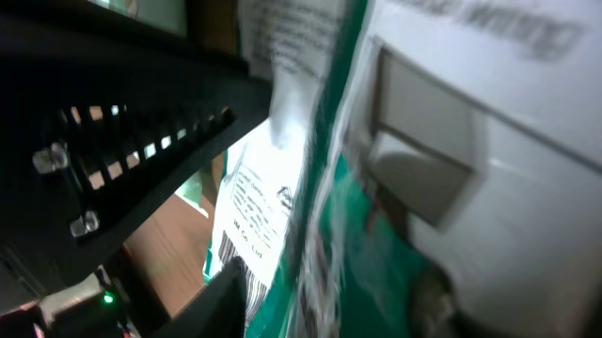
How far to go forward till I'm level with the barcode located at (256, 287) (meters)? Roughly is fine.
0.02
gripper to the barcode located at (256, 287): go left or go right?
left
